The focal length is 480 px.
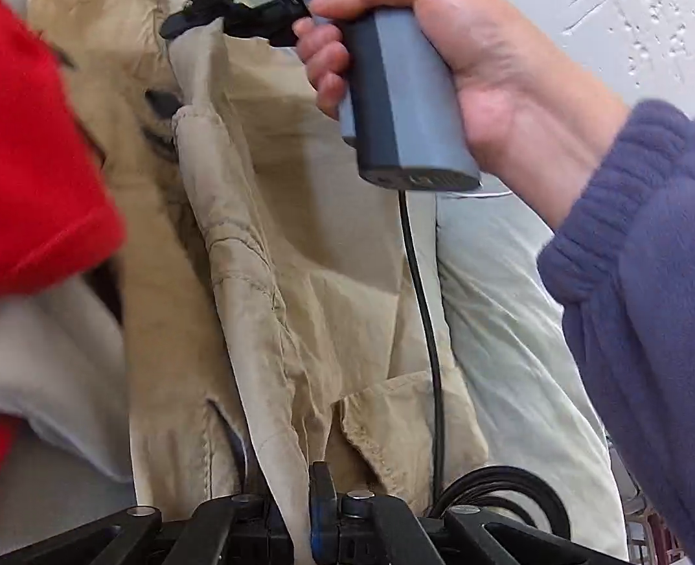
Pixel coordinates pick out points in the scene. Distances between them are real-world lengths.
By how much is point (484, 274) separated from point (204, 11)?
44.0 centimetres

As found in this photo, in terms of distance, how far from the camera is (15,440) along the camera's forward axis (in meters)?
0.10

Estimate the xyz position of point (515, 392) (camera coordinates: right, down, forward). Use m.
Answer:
(0.173, 0.106, 0.460)

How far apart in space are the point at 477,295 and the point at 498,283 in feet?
0.15

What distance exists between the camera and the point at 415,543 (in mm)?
76

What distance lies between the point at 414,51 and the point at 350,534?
180 mm

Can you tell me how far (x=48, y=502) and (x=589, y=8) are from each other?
93.8cm

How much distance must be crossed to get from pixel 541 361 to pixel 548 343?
3.9 cm

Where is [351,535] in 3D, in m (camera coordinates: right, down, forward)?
(0.002, 0.053, 0.092)

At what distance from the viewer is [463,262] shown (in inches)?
23.16

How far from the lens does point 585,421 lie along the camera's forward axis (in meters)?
0.49

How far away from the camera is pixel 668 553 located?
1360 millimetres

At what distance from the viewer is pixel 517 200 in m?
0.74

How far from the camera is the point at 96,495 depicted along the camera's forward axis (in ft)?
0.36

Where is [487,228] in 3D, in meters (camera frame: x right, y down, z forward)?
(0.192, -0.078, 0.645)

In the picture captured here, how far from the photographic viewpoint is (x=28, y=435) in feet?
0.33

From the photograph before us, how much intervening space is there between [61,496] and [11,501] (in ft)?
0.05

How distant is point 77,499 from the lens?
105 mm
